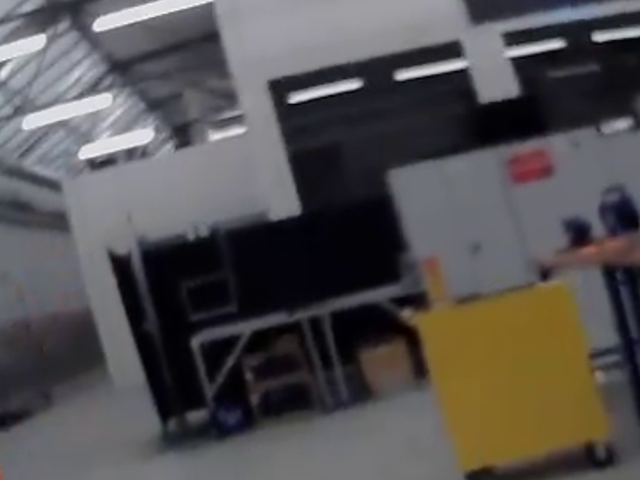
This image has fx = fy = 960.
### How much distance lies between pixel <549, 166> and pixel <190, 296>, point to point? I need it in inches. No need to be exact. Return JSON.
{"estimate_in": 86}

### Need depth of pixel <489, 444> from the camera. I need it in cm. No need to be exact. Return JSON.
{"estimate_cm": 349}

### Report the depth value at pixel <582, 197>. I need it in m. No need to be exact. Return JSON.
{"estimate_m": 5.13}

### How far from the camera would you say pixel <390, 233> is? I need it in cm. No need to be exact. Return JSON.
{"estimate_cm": 535}

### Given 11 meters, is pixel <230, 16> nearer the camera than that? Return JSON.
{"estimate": true}

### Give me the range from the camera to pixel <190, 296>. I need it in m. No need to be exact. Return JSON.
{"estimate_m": 5.54}

